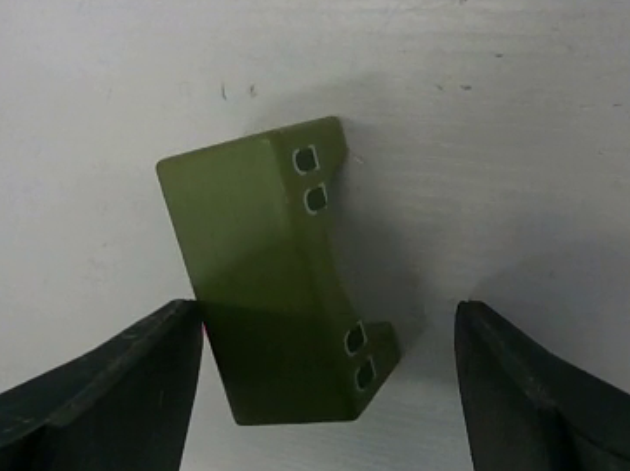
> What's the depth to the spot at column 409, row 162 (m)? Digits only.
0.149
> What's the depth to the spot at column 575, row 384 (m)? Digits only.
0.092
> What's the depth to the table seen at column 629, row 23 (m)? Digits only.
0.122
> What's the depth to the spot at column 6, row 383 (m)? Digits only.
0.231
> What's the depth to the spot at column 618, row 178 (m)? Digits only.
0.130
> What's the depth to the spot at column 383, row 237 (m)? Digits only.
0.156
